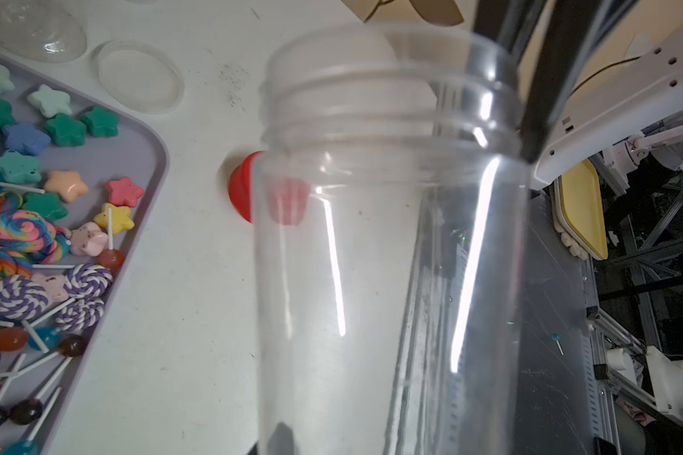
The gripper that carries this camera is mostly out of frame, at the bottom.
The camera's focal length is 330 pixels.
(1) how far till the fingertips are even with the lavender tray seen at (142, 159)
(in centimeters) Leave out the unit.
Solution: 22.5
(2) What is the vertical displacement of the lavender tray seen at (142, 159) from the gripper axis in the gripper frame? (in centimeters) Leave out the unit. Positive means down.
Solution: -3.1
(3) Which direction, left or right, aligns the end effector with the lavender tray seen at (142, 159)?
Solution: left
